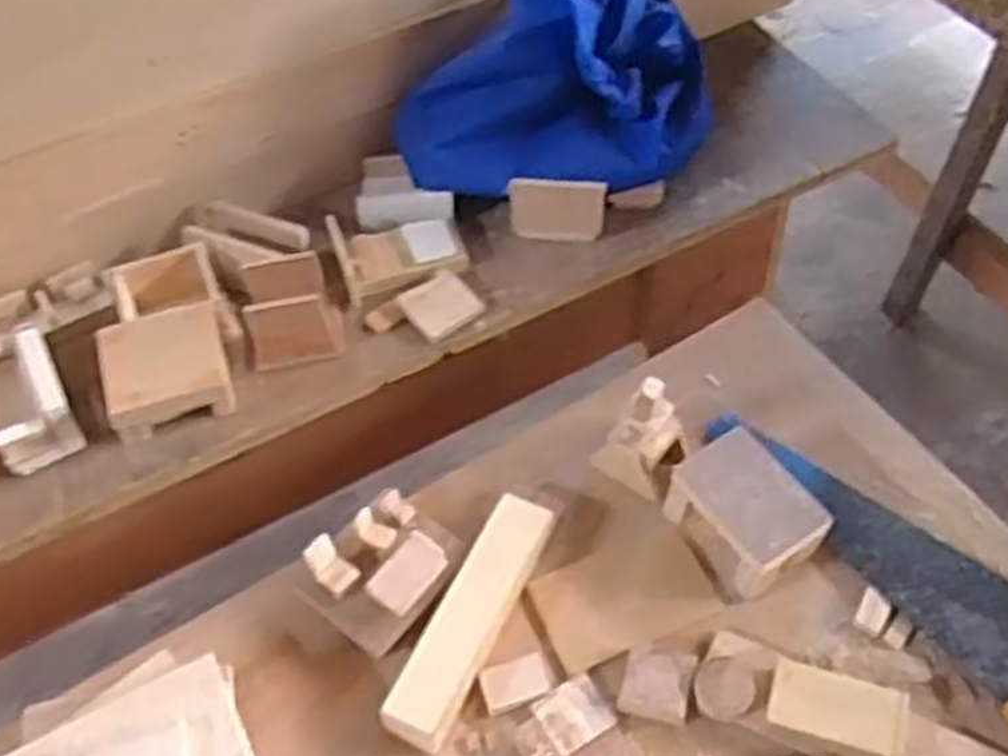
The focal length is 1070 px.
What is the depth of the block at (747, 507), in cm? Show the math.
Endpoints: (689, 456), (792, 560)
Actual size ~ 10.0 cm
Size in the image = sqrt((792 - 689)**2 + (560 - 456)**2) = 146 px
Depth = focal length * actual size / size in the image = 1070 * 10.0 / 146 = 73.3 cm
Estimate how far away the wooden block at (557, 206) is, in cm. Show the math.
Endpoints: (509, 208), (605, 212)
Actual size ~ 8.0 cm
Size in the image = sqrt((605 - 509)**2 + (212 - 208)**2) = 96 px
Depth = focal length * actual size / size in the image = 1070 * 8.0 / 96 = 89.2 cm
